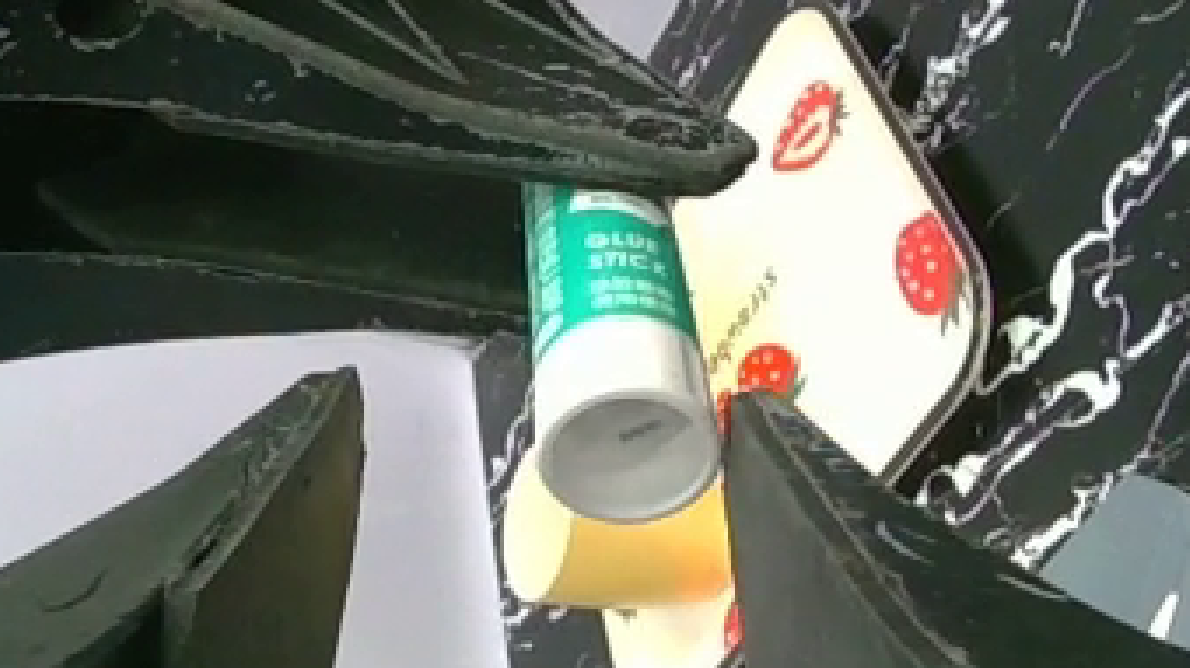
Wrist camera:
For the glue stick at (624, 403), the width is 0.017 m.
